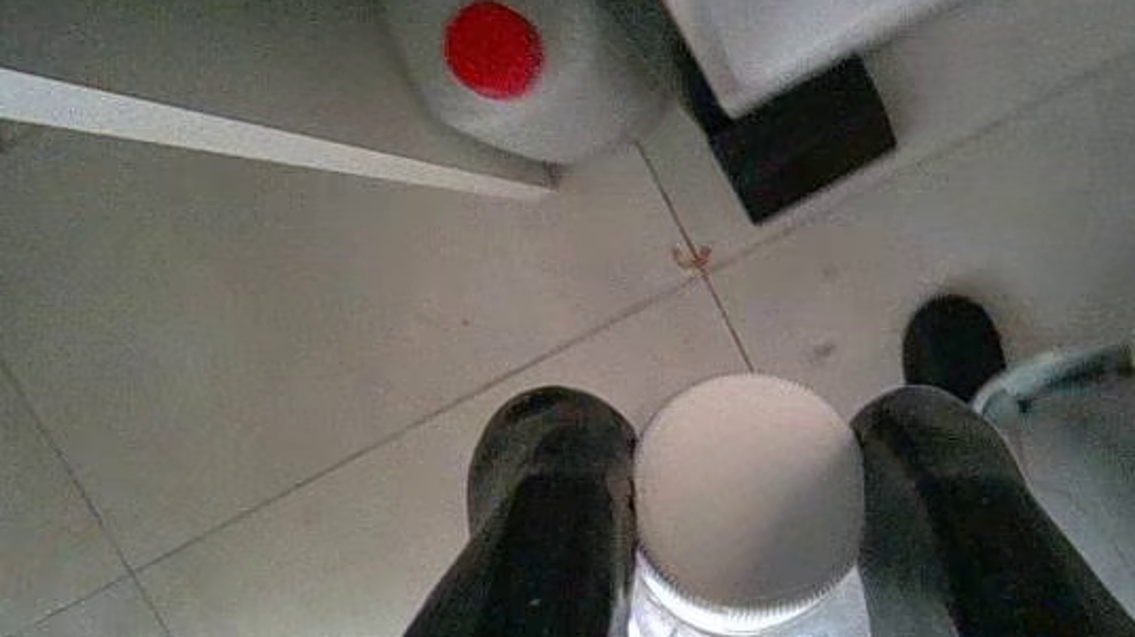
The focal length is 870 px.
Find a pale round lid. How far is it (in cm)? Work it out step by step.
Location: (750, 492)
Edge pixels: (749, 375), (749, 608)
Apparent size = 608 − 375 = 233 px
Actual size ≈ 2.7 cm
Depth = focal length × actual size / apparent size = 870 × 2.7 / 233 = 10.1 cm
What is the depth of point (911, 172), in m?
0.623
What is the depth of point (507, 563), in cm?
6.6
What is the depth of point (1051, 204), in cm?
61.3
